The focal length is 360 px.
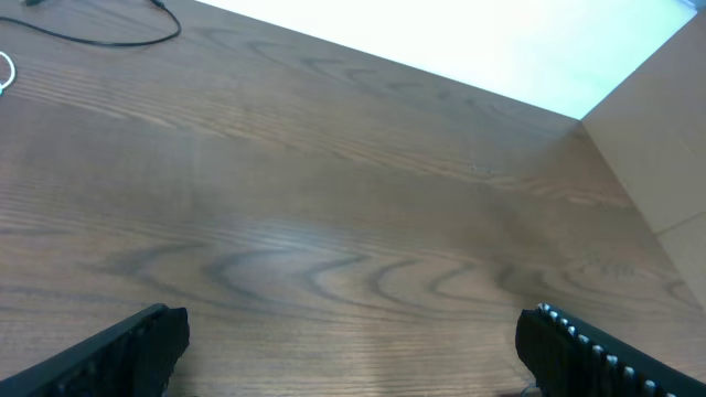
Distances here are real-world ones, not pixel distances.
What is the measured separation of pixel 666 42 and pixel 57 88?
1304 mm

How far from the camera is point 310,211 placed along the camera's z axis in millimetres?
524

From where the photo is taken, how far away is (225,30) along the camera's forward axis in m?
0.684

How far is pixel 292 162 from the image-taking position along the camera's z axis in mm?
563

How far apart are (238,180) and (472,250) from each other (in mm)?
394

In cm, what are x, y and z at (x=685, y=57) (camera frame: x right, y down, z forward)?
(81.0, -34.8, 87.4)

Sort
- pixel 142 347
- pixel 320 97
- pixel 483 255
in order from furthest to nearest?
1. pixel 320 97
2. pixel 483 255
3. pixel 142 347

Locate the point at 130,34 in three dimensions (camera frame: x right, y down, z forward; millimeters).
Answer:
(-370, -270, 582)

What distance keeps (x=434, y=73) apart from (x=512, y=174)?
1.067ft

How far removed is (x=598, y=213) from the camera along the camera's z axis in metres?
0.833

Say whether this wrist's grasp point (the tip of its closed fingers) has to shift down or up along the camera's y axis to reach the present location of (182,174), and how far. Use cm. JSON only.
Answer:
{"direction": "up", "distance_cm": 6.7}

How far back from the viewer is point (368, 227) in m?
0.549

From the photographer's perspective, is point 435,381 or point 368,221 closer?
point 435,381

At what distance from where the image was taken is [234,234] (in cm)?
45.9

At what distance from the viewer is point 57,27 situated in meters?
0.535

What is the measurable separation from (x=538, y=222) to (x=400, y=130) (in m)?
0.337

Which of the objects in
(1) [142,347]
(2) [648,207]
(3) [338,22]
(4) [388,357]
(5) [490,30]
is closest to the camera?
(1) [142,347]

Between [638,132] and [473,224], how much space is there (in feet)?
2.132

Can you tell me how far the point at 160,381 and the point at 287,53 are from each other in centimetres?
71.8

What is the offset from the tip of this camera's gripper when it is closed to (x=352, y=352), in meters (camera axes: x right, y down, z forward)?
(-0.003, 0.152, 0.338)

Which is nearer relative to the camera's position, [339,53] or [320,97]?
[320,97]

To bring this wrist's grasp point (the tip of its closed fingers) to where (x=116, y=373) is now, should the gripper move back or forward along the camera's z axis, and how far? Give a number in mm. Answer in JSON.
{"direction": "back", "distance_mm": 22}

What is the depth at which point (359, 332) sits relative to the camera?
45.0cm

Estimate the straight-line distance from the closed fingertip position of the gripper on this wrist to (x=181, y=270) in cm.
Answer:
37.5

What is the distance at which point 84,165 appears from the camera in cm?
43.3

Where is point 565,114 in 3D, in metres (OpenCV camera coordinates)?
(0.633, -0.258, 1.077)
